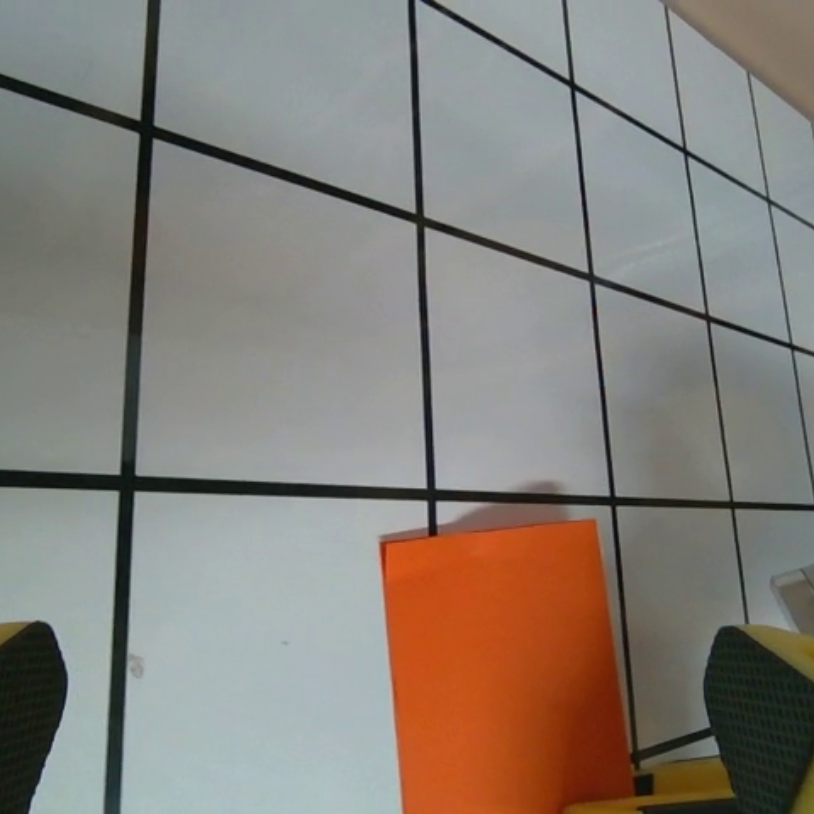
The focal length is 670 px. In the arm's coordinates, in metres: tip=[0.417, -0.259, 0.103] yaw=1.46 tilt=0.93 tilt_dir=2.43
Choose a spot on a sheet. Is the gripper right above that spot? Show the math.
Sheet: pixel (506, 670)
Going straight down, the gripper lands at: (155, 625)
Offset right in the picture ≈ 0.118 m
Offset up in the picture ≈ -0.017 m
Picture right, in the arm's axes = (cos(yaw), sin(yaw)) = (cos(1.46), sin(1.46)) = (0.111, 0.994)
Picture up, in the arm's axes = (-sin(yaw), cos(yaw)) = (-0.994, 0.111)
Move = offset right * picture right + offset up * picture up = 0.118 * (0.111, 0.994) + (-0.017) * (-0.994, 0.111) = (0.030, 0.115) m
New position = tip + move = (0.417, -0.259) + (0.030, 0.115) = (0.447, -0.144) m
Distance to move = sqrt(0.030^2 + 0.115^2) = 0.119 m
Lined up (within 0.02 m)? 0.119 >= 0.02, so no
